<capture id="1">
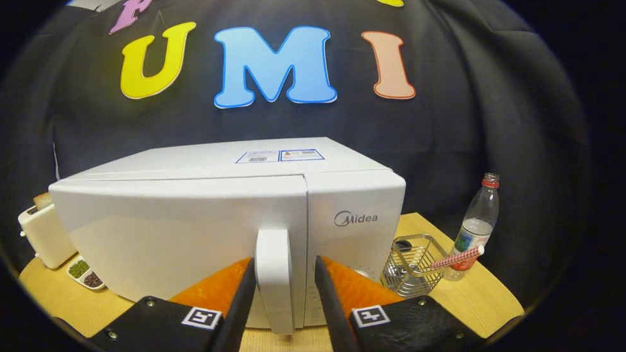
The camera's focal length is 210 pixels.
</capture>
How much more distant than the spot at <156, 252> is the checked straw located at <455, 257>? 70mm.
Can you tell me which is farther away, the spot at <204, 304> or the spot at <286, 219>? The spot at <286, 219>.
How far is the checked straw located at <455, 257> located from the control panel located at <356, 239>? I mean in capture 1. 174mm.
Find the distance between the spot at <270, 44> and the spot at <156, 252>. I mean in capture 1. 637mm.
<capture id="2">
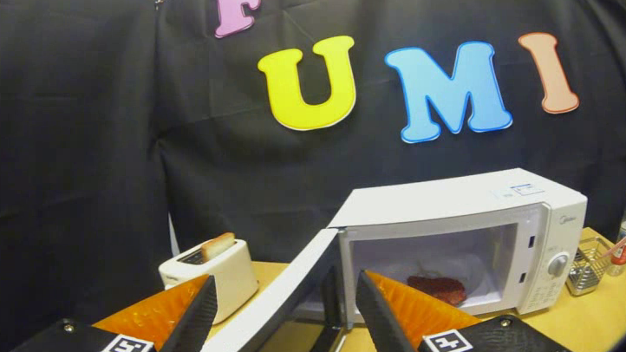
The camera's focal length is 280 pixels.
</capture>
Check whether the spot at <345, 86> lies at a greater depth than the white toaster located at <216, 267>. Yep.
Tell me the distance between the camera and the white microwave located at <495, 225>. 319mm.
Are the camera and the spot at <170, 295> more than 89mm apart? Yep.
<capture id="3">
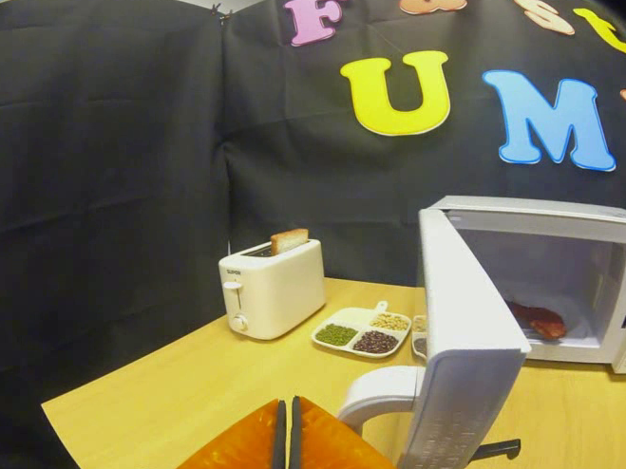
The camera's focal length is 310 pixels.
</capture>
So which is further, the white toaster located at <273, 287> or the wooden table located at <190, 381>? The white toaster.
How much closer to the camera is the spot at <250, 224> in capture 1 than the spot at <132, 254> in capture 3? 623mm.
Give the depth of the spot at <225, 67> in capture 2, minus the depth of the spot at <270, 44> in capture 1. 399mm.
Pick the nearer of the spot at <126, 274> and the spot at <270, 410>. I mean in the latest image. The spot at <270, 410>.
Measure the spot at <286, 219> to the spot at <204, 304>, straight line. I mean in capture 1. 77mm.
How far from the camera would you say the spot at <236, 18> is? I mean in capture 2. 862mm.
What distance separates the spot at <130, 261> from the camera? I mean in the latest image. 744mm.
